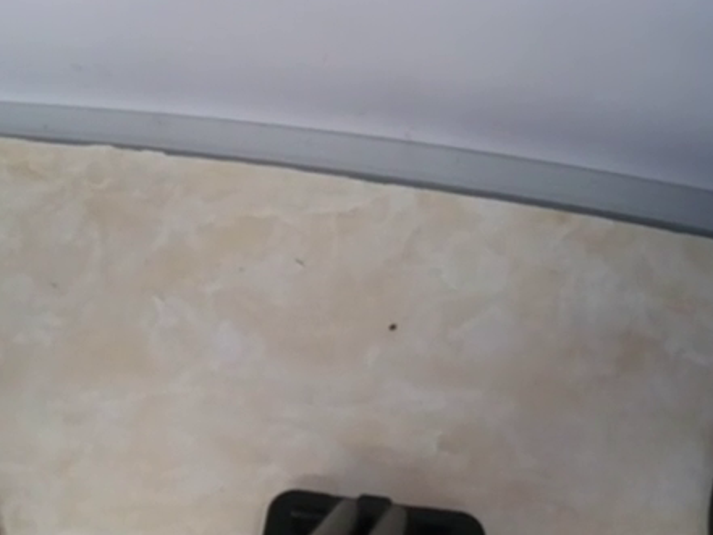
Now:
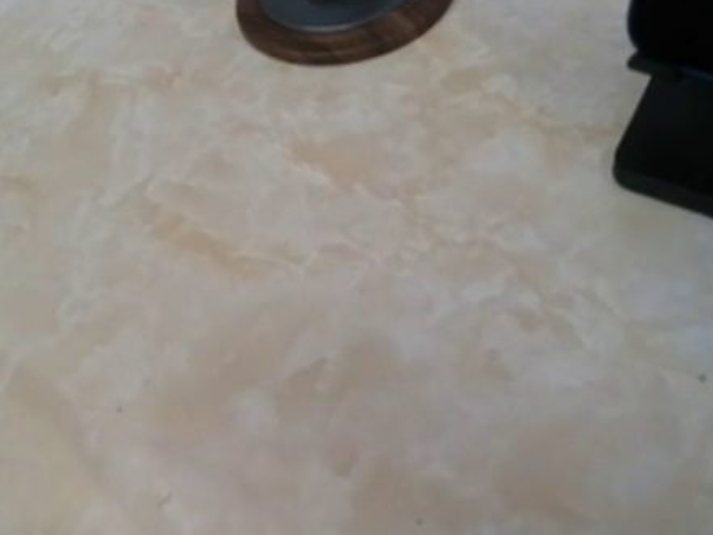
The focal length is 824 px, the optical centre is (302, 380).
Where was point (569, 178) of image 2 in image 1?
out of view
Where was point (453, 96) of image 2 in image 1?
out of view
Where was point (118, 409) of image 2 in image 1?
out of view
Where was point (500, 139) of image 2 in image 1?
out of view
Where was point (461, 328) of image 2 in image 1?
out of view
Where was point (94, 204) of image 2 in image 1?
out of view
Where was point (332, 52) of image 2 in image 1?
out of view
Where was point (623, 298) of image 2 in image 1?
out of view
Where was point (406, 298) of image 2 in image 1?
out of view
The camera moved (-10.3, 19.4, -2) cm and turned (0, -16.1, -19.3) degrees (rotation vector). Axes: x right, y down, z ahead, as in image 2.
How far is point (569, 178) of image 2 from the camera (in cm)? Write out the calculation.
Same point in image 1: out of view, so can't triangulate
Estimated depth ≈ 26.2 cm
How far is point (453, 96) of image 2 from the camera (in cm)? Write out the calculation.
Same point in image 1: out of view, so can't triangulate
Estimated depth ≈ 29.0 cm
